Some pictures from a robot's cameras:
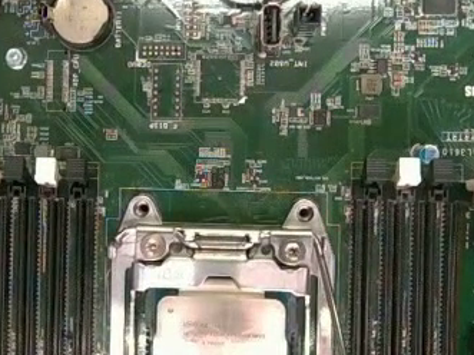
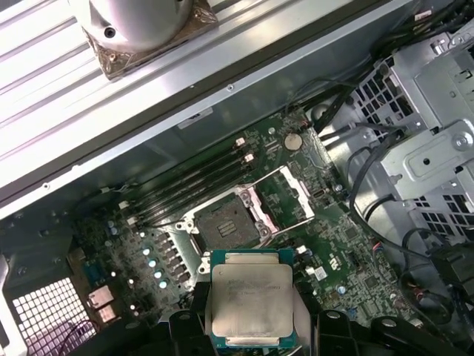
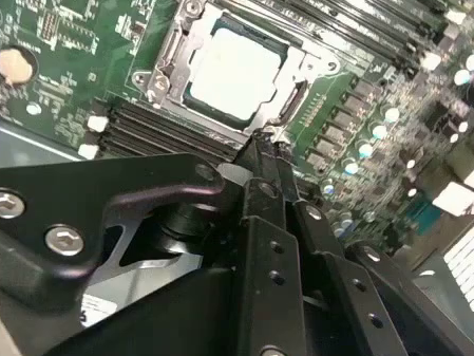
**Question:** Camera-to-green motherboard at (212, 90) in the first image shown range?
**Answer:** ~19.6 centimetres

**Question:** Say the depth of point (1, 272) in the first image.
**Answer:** ~19.0 centimetres

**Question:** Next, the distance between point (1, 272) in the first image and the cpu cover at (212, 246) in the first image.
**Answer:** ~7.3 centimetres

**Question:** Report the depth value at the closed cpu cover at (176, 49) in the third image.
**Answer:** ~22.6 centimetres

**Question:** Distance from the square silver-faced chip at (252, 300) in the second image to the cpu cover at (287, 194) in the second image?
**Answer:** ~19.6 centimetres

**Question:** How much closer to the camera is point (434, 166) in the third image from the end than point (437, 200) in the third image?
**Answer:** 6.7 centimetres

